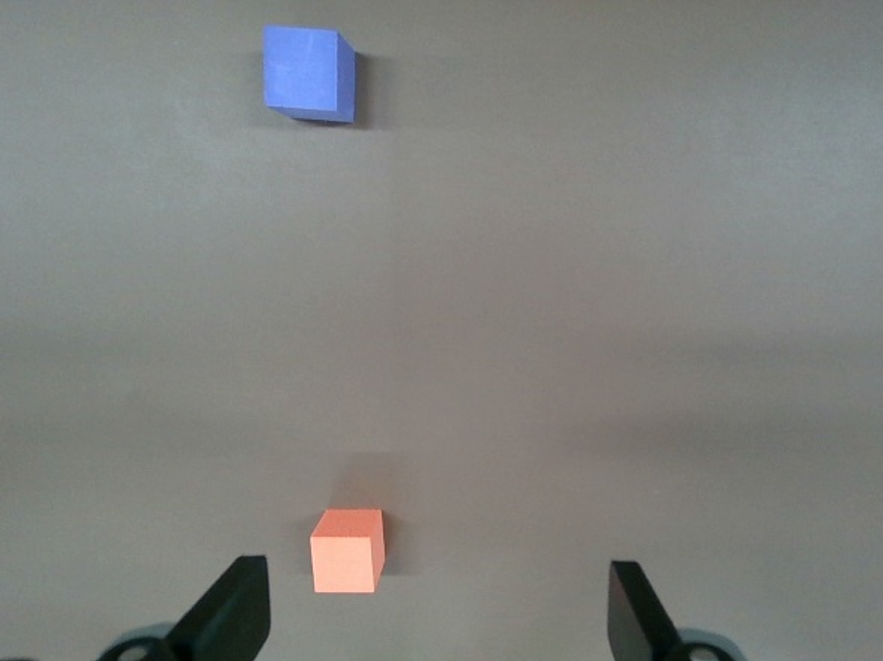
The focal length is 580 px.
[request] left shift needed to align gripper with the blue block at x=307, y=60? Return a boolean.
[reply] True
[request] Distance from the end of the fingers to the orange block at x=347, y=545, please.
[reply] About 439mm.
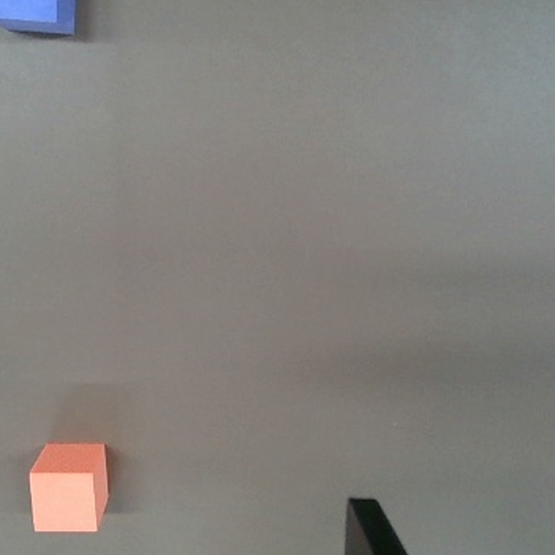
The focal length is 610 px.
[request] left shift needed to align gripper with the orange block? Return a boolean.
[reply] True
